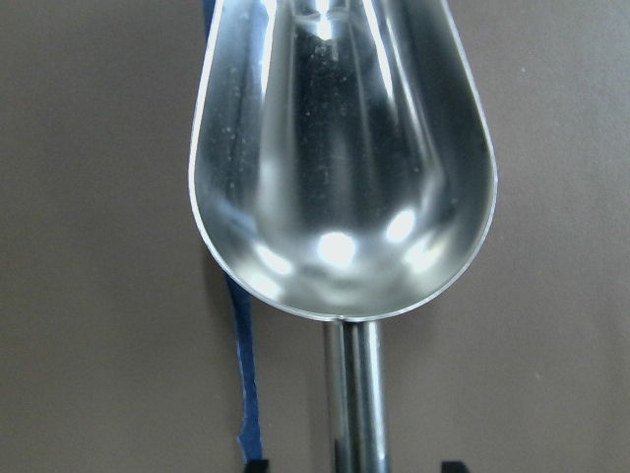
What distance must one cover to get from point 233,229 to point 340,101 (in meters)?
0.065

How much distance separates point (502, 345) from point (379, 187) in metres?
0.090

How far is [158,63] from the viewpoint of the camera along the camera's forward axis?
18.6 cm

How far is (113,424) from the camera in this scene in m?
0.186

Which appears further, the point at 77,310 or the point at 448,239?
the point at 77,310

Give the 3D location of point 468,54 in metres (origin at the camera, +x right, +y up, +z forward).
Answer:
(0.064, 0.076, 0.192)

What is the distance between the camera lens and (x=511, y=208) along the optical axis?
0.193 metres

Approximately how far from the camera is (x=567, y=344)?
0.194 metres

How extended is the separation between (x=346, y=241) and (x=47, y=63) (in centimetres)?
14.2

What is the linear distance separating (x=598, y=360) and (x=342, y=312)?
129 millimetres

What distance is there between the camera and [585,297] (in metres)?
0.195

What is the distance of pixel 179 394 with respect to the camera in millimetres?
187

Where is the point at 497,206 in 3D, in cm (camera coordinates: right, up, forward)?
(7.7, 1.2, 19.3)

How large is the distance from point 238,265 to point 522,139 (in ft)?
0.434

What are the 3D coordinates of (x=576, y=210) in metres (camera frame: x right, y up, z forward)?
(0.111, 0.010, 0.194)

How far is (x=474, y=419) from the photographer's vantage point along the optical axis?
0.192 metres

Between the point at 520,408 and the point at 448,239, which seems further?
the point at 520,408

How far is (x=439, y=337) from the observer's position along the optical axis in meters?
0.192

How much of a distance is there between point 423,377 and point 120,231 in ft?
0.458

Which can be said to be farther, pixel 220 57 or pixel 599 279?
pixel 599 279

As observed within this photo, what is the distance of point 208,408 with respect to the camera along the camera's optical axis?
0.615 feet
